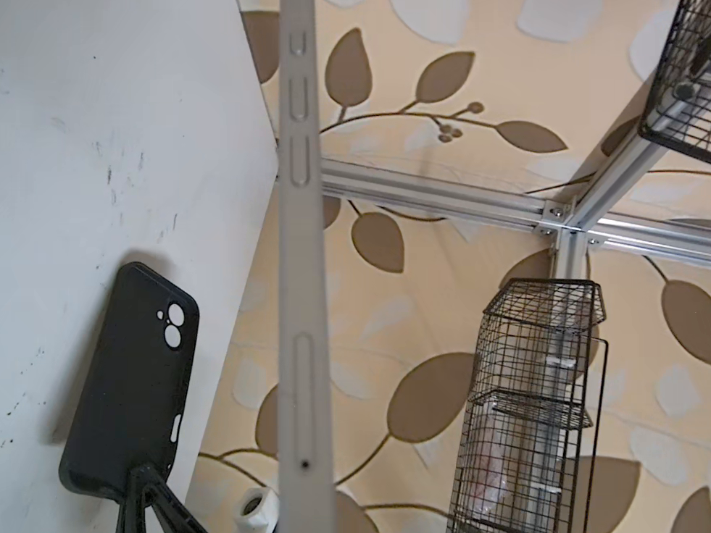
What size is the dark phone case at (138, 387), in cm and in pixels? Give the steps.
Actual span ≈ 16.0 cm
Opposite edges: (106, 497), (170, 282)
Apparent span = √((170 - 106)² + (497 - 282)²) = 224 px
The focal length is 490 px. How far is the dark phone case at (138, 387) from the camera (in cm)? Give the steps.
Distance = focal length · actual span / apparent span = 490 · 16.0 / 224 = 35.0 cm
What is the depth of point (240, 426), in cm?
65.5
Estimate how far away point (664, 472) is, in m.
0.589
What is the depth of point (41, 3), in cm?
23.3
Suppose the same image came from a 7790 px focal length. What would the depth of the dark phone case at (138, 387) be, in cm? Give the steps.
Distance = focal length · actual span / apparent span = 7790 · 16.0 / 224 = 556.4 cm
